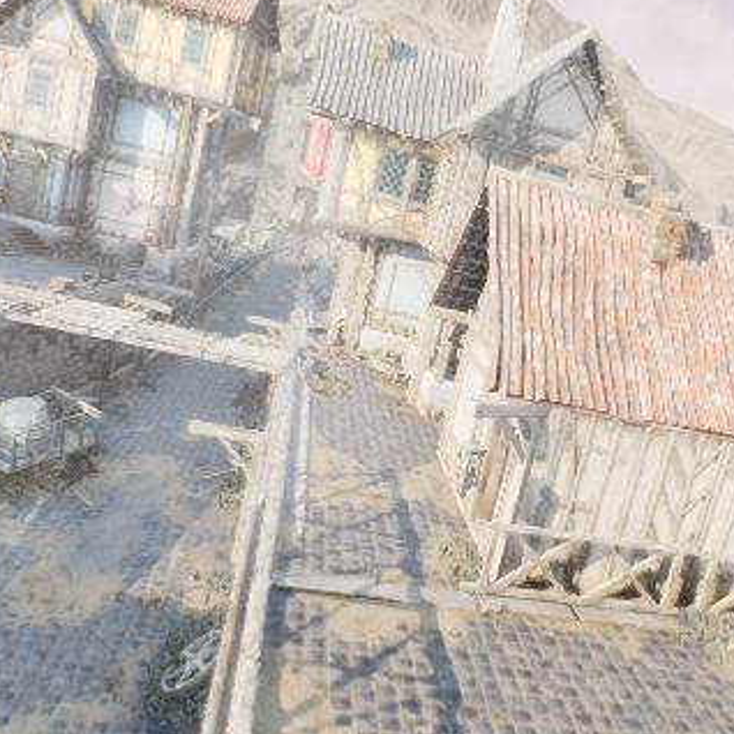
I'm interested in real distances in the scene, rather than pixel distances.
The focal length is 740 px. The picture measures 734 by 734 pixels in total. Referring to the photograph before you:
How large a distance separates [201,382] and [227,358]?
382 inches

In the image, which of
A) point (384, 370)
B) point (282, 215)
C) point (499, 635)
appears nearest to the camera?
point (499, 635)

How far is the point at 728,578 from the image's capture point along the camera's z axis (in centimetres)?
1101

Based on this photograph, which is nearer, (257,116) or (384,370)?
(384,370)

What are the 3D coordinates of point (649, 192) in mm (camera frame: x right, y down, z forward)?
(22067, -13625, 54171)

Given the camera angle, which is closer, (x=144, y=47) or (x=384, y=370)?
(x=384, y=370)

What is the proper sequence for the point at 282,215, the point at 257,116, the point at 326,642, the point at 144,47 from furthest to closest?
the point at 282,215 → the point at 257,116 → the point at 144,47 → the point at 326,642

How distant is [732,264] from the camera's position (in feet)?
40.0

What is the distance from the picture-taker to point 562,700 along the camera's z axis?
8551mm

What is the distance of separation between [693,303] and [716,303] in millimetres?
560

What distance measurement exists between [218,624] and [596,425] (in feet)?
26.5

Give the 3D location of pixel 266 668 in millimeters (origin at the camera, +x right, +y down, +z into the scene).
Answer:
(-996, 3197, 8354)

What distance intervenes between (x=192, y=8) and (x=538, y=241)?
71.3 ft

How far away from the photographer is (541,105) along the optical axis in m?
17.3

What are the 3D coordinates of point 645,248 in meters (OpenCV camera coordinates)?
(4.79, -2.05, 12.00)

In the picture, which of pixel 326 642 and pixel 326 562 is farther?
pixel 326 562

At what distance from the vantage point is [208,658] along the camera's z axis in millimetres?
13538

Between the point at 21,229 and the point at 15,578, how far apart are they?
1802 centimetres

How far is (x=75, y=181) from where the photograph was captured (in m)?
30.3

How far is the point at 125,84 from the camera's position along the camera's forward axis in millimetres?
29649

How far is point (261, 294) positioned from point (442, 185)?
2109 cm

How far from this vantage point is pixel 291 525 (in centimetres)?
1171

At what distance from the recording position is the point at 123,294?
26.8m
